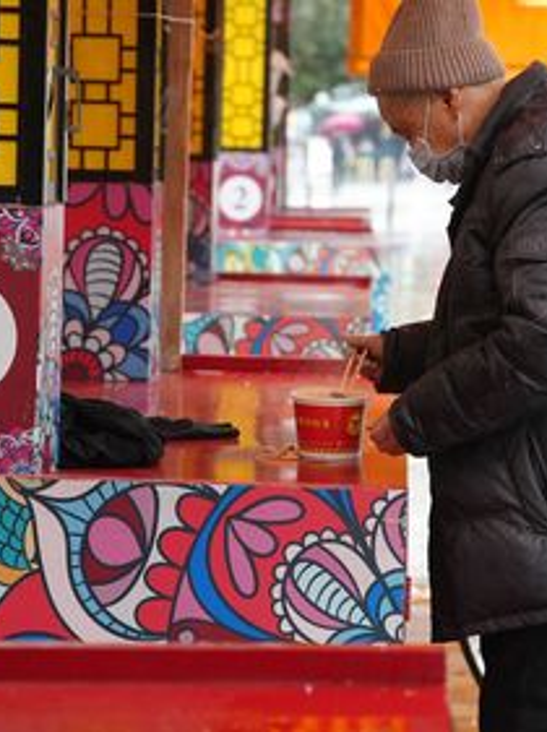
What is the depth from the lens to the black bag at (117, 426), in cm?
489.5
